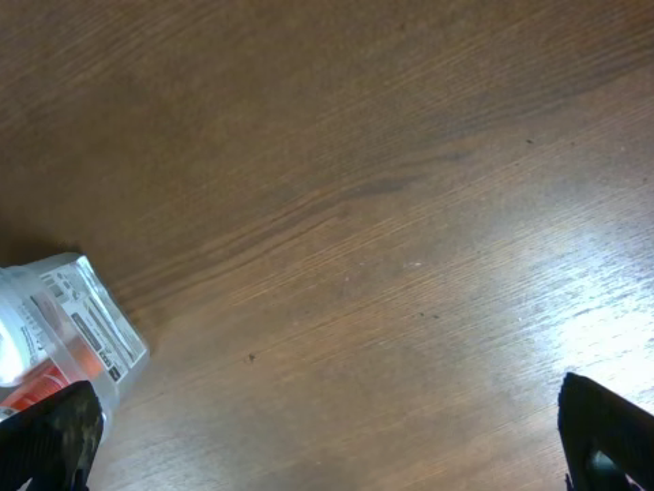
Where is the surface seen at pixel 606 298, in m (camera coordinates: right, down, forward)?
(0.216, 0.041, 0.347)

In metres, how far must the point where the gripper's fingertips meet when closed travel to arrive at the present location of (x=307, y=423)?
0.307

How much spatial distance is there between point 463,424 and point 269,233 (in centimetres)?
22.8

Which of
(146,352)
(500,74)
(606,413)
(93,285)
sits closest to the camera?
(606,413)

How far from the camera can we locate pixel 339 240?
1.123ft

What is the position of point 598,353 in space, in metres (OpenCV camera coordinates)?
(0.216, 0.086, 0.357)

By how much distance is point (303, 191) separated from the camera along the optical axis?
33.5 centimetres

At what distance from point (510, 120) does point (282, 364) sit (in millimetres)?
257

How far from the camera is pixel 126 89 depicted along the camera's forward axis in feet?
1.053

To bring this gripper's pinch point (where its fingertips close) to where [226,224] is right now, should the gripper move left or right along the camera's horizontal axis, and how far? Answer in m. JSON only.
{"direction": "left", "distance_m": 0.075}

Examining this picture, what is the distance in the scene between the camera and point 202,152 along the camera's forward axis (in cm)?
33.0

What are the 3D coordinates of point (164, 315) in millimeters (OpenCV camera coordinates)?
(-134, 58, 360)

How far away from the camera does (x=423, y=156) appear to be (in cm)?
32.7

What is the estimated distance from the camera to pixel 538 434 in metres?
0.374

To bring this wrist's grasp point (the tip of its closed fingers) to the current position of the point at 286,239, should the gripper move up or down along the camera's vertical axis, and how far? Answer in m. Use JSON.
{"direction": "up", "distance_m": 0.039}

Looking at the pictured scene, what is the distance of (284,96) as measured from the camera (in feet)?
1.049

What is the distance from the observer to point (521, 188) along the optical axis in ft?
1.084

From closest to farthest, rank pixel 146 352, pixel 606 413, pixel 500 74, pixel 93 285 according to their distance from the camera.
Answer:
pixel 606 413 → pixel 500 74 → pixel 93 285 → pixel 146 352

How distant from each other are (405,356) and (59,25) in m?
0.364

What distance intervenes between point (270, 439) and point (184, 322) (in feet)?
0.419

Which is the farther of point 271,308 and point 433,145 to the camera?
point 271,308

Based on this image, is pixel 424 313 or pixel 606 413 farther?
pixel 424 313

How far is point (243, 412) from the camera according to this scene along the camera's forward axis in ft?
1.238

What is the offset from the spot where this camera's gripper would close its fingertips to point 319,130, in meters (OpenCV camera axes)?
(-0.002, -0.119, 0.230)

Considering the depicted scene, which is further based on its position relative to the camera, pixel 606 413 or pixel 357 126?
pixel 357 126

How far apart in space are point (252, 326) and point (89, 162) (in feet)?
0.593

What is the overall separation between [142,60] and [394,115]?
188mm
